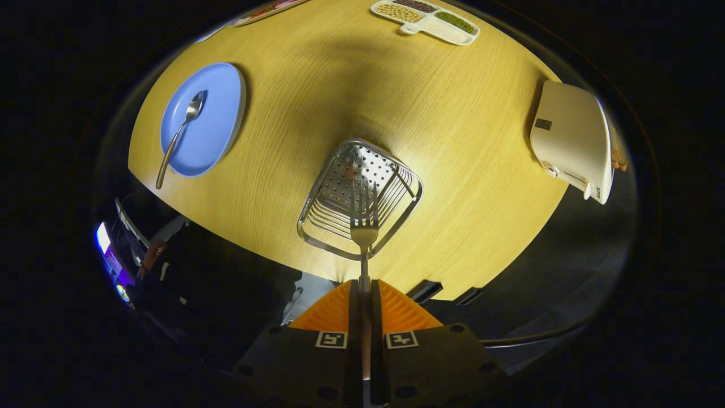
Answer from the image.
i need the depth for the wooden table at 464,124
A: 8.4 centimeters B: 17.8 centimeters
B: 17.8 centimeters
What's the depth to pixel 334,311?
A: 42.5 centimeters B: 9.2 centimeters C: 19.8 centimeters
B: 9.2 centimeters
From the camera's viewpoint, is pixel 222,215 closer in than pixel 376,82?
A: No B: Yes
A: No
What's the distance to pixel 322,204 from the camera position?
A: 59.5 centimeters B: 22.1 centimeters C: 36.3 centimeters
B: 22.1 centimeters
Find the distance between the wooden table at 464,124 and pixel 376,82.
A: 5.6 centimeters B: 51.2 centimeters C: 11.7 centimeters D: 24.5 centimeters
C: 11.7 centimeters
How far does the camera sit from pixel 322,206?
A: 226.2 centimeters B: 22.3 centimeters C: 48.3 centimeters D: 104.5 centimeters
B: 22.3 centimeters
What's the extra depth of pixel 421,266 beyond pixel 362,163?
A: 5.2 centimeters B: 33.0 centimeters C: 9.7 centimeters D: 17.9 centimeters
C: 9.7 centimeters
